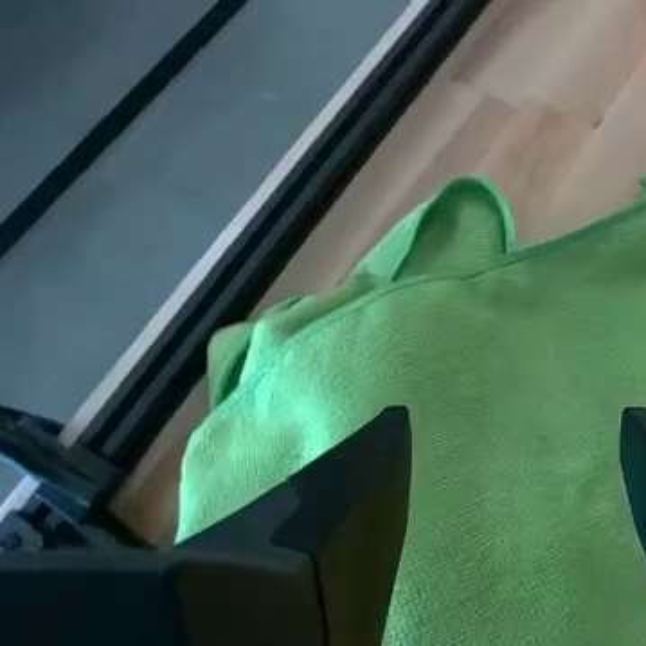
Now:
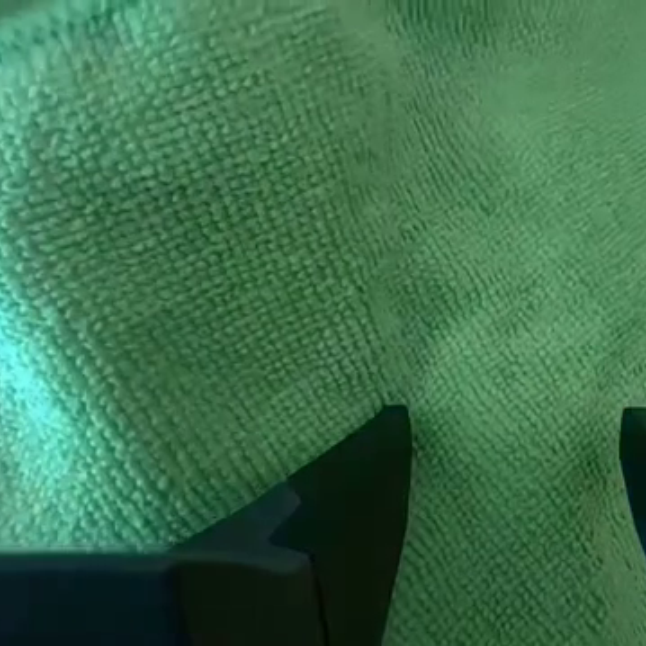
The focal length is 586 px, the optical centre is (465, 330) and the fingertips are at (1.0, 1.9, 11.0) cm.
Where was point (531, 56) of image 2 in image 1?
[560, 322]
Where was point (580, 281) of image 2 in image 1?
[578, 437]
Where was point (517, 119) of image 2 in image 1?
[546, 357]
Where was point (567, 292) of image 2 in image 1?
[571, 442]
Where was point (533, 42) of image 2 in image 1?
[562, 314]
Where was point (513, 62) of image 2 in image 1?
[545, 329]
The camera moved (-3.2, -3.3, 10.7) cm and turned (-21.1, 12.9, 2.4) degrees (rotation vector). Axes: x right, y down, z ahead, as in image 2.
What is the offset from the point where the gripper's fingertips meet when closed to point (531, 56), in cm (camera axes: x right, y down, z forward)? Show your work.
In image 1: (560, 322)
Lens distortion: small
Corrected for the turn = (560, 322) rotated by (21.1, -12.9, -2.4) degrees = (423, 94)
Disparity in x = 423 - 531 = -108 px
Pixels from centre = 423 - 465 = -42 px
Depth = (focal length * move right - pixels from centre * move ahead) / disparity = (586 * (-3.2) - (-42) * 10.7) / (-108) = (-1875.2 - (-449.4)) / (-108) = -1425.8 / (-108) = 13.2 cm
Right of the camera = (x - centre x) * depth / focal length = (531 - 465) * 13.2 / 586 = 1.5 cm
Down from the camera = (y - centre y) * depth / focal length = (56 - 330) * 13.2 / 586 = -6.2 cm
From the fingertips = (right, down, depth) - fingertips = (1.5, -6.2, 13.2) - (1.0, 1.9, 11.0) = (0.5, -8.1, 2.2) cm
Between the fingers? no
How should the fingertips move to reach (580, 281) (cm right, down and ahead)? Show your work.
In image 1: (578, 437)
Lens distortion: small
Corrected for the turn = (578, 437) rotated by (21.1, -12.9, -2.4) degrees = (443, 216)
Disparity in x = 443 - 580 = -137 px
Pixels from centre = 443 - 465 = -22 px
Depth = (focal length * move right - pixels from centre * move ahead) / disparity = (586 * (-3.2) - (-22) * 10.7) / (-137) = (-1875.2 - (-235.4)) / (-137) = -1639.8 / (-137) = 12.0 cm
Right of the camera = (x - centre x) * depth / focal length = (580 - 465) * 12.0 / 586 = 2.4 cm
Down from the camera = (y - centre y) * depth / focal length = (281 - 330) * 12.0 / 586 = -1.0 cm
From the fingertips = (right, down, depth) - fingertips = (2.4, -1.0, 12.0) - (1.0, 1.9, 11.0) = (1.4, -2.9, 1.0) cm
Between the fingers? no
